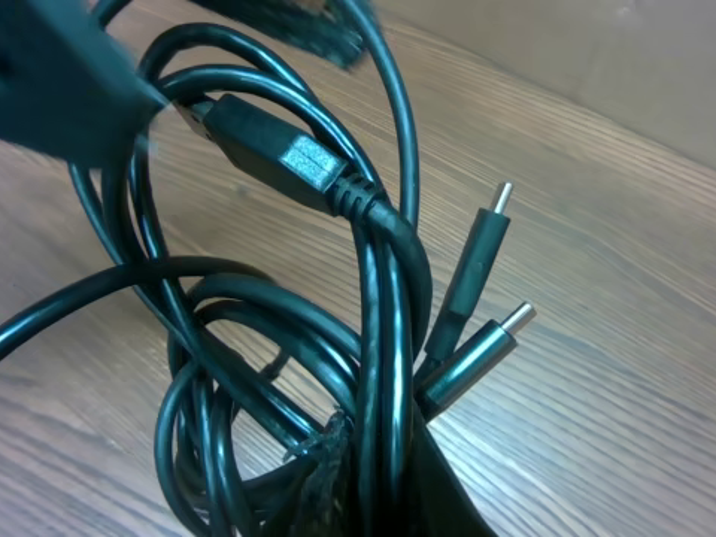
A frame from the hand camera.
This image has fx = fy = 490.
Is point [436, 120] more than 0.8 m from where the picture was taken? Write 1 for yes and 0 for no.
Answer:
0
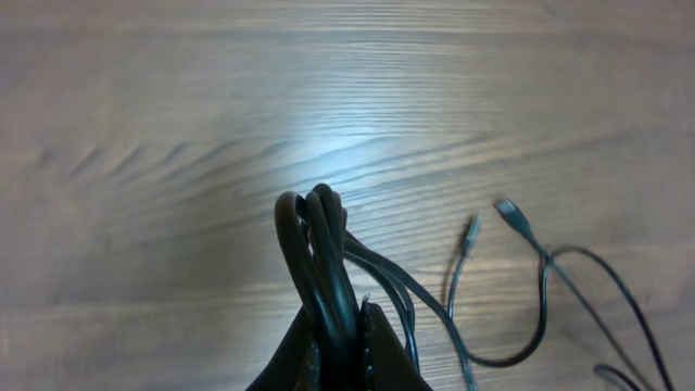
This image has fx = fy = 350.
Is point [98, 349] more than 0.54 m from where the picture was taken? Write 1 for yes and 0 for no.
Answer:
0
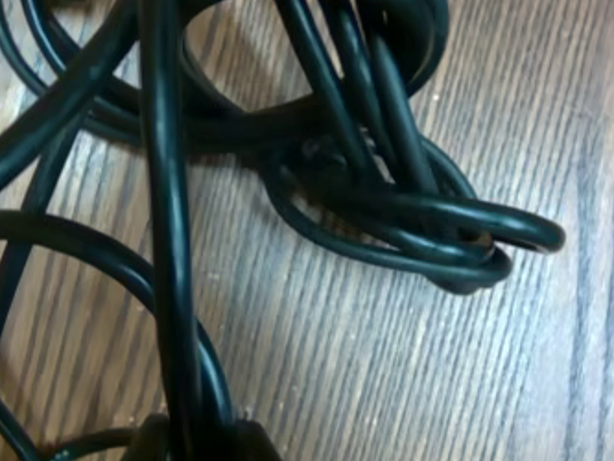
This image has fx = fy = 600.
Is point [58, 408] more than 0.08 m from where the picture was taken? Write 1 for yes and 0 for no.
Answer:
1
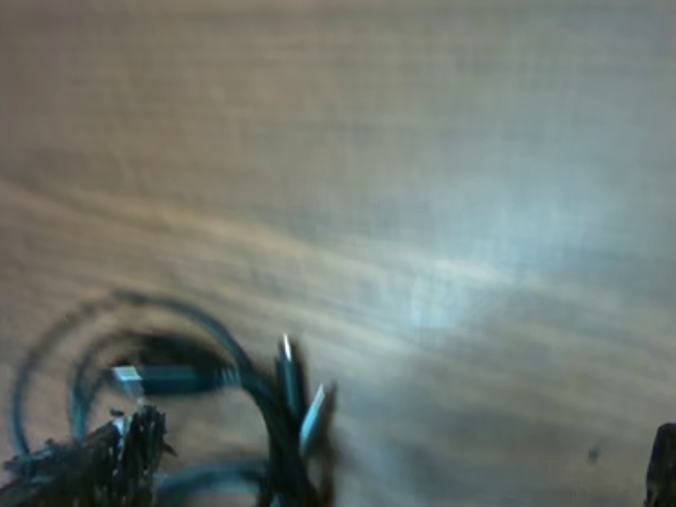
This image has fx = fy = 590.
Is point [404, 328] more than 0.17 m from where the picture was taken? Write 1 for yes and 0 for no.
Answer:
1
